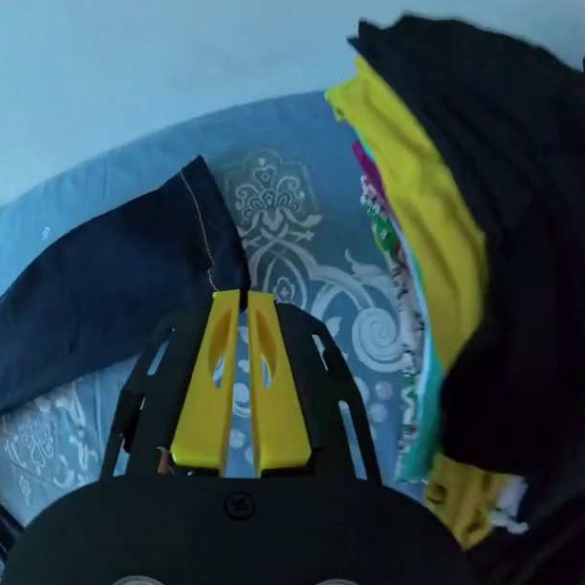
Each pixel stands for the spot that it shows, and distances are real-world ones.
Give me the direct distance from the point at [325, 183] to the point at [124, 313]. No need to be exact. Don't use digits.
twenty-eight centimetres

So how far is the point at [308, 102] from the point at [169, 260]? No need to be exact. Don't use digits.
thirty-one centimetres

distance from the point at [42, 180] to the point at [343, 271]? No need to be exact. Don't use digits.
sixty-three centimetres

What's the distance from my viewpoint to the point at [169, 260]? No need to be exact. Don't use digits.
twenty-seven centimetres

